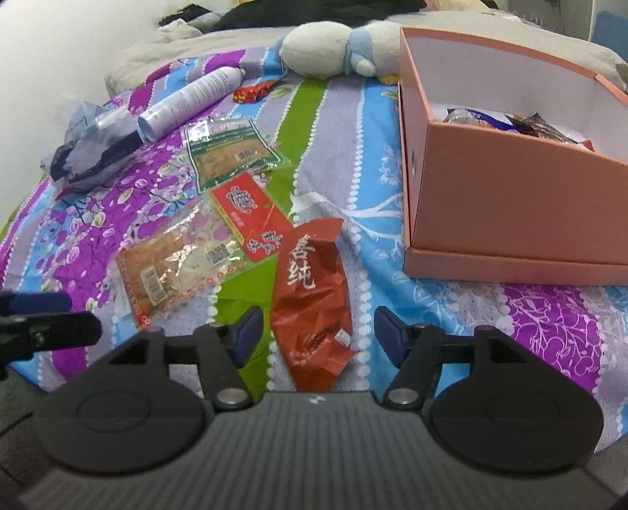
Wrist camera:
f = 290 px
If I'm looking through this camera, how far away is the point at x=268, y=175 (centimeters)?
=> 29.1 centimeters
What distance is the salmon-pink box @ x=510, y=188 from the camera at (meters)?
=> 0.123 meters
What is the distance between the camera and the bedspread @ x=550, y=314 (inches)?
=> 6.0 inches
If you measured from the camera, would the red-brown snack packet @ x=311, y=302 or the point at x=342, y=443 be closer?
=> the point at x=342, y=443
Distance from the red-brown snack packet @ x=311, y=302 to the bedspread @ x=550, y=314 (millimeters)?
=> 167 millimeters
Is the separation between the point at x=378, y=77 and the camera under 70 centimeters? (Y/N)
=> Y
